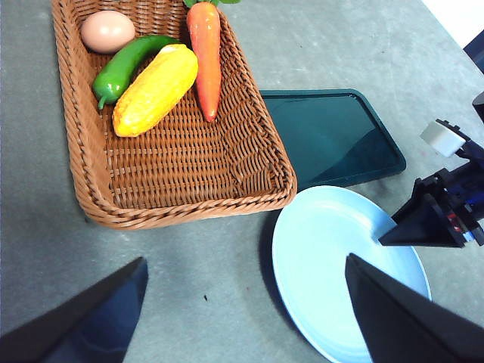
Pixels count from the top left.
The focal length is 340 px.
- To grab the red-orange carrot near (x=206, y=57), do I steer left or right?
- left
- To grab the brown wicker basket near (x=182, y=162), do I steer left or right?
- left
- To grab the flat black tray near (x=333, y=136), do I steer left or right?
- right
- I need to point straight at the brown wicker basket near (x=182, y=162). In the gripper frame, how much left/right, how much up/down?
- left: 7.1 cm, then down: 3.9 cm
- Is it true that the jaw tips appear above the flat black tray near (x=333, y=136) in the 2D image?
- no
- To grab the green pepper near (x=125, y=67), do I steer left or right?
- left
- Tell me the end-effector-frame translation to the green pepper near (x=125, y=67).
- left: 13.1 cm, then up: 5.7 cm, then forward: 27.9 cm
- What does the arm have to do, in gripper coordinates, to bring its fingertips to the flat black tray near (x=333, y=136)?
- right: 12.5 cm, then down: 4.4 cm, then forward: 39.4 cm
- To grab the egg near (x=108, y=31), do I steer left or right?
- left
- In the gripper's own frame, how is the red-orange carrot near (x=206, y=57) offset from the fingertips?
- left: 5.0 cm, then up: 6.7 cm, then forward: 32.5 cm
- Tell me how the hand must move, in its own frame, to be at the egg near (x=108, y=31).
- left: 15.2 cm, then up: 9.3 cm, then forward: 30.3 cm
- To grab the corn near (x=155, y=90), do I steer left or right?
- left
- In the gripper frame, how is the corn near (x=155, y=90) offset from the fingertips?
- left: 9.3 cm, then up: 3.6 cm, then forward: 25.0 cm
